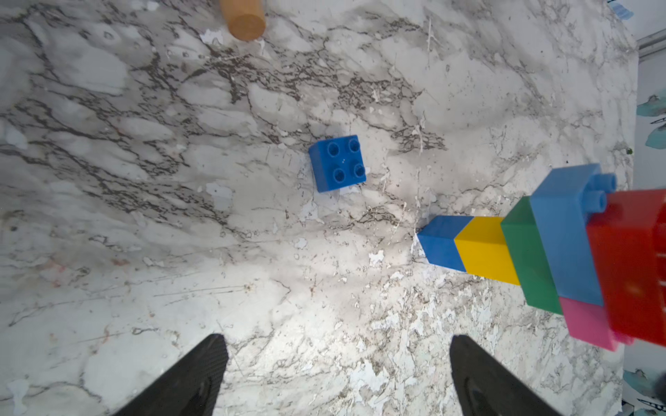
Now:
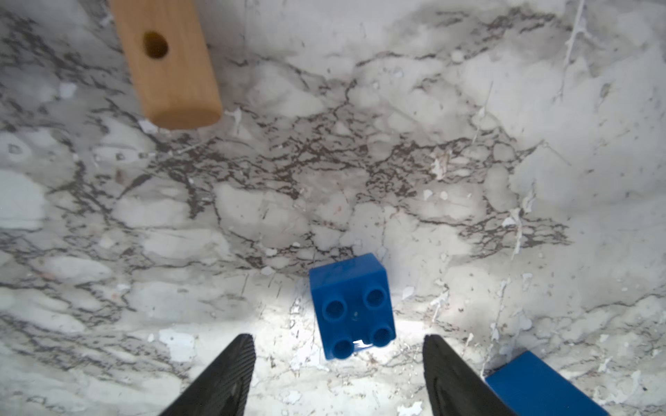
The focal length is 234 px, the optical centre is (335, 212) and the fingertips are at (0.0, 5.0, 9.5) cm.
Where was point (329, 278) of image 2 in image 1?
[325, 142]
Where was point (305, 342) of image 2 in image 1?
[307, 200]
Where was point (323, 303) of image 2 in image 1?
[327, 145]
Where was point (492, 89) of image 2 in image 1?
[396, 56]
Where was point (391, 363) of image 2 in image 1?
[362, 220]
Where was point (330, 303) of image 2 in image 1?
[331, 145]
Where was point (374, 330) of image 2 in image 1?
[356, 166]
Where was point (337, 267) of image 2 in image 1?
[327, 141]
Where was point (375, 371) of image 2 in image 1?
[353, 225]
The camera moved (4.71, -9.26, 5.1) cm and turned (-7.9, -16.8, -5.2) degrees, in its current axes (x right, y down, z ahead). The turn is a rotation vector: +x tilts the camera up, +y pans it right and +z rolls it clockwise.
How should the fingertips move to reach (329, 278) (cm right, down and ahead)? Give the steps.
In image 1: (325, 142)
Lens distortion: small
With the camera's turn undone = (325, 142) rotated by (7.9, 16.8, 5.2) degrees = (405, 104)
Parallax in y = 104 - 278 = -174 px
Pixels from centre = 104 - 212 = -108 px
Depth = (focal length · move down - pixels from centre · move ahead) / parallax = (234 · (-9.26) - (-108) · 5.1) / (-174) = (-2166.84 - (-550.8)) / (-174) = -1616.04 / (-174) = 9.3 cm
Right of the camera = (x - centre x) · depth / focal length = (329 - 335) · 9.3 / 234 = -0.2 cm
Down from the camera = (y - centre y) · depth / focal length = (278 - 212) · 9.3 / 234 = 2.6 cm
Offset = (right, down, depth) - fingertips = (-0.2, 2.6, 9.3) - (0.0, 5.0, 9.5) = (-0.2, -2.4, -0.2) cm
Between the fingers? no
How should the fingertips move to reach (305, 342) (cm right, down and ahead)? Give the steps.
In image 1: (307, 200)
Lens distortion: small
With the camera's turn undone = (307, 200) rotated by (7.9, 16.8, 5.2) degrees = (379, 167)
Parallax in y = 167 - 342 = -175 px
Pixels from centre = 167 - 212 = -45 px
Depth = (focal length · move down - pixels from centre · move ahead) / parallax = (234 · (-9.26) - (-45) · 5.1) / (-175) = (-2166.84 - (-229.5)) / (-175) = -1937.34 / (-175) = 11.1 cm
Right of the camera ≈ -1.5 cm
Down from the camera ≈ 5.8 cm
Offset = (right, down, depth) - fingertips = (-1.5, 5.8, 11.1) - (0.0, 5.0, 9.5) = (-1.5, 0.8, 1.6) cm
Between the fingers? maybe
